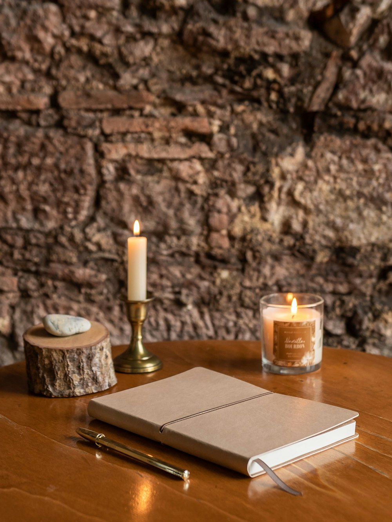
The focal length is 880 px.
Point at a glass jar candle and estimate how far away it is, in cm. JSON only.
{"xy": [291, 332], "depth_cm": 91.0}
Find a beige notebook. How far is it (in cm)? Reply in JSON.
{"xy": [225, 419], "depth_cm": 75.3}
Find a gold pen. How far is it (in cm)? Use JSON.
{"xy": [131, 452], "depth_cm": 72.8}
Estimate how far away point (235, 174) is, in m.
1.229
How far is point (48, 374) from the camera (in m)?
0.852
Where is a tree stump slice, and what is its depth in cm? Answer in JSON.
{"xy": [69, 362], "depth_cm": 85.0}
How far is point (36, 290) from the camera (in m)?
1.227
